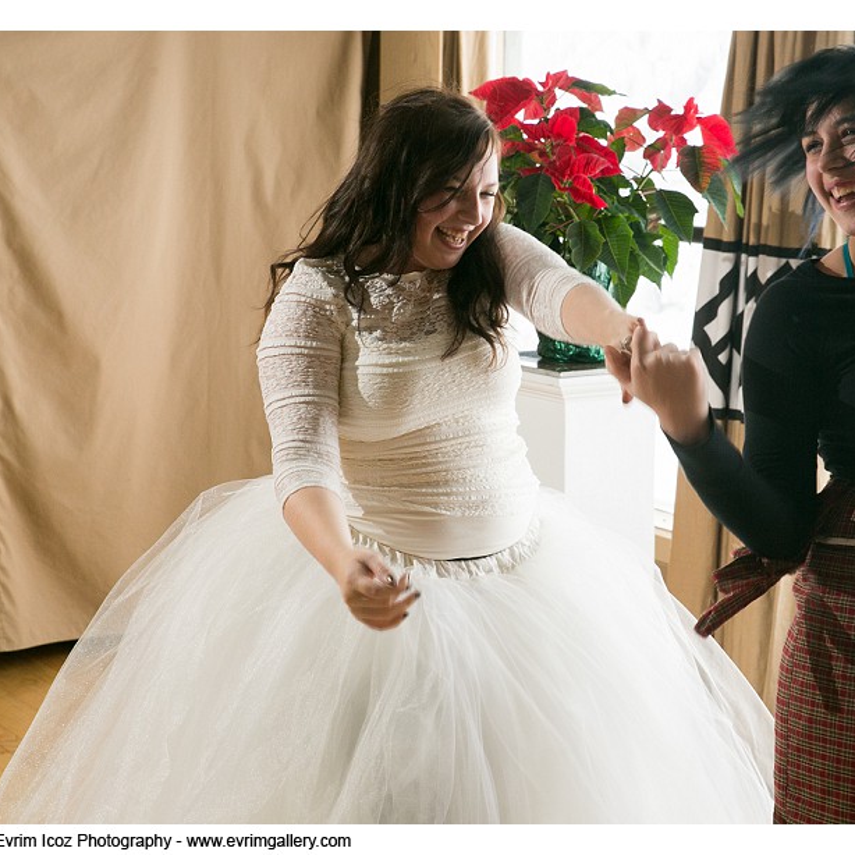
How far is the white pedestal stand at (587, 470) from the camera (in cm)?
218.4
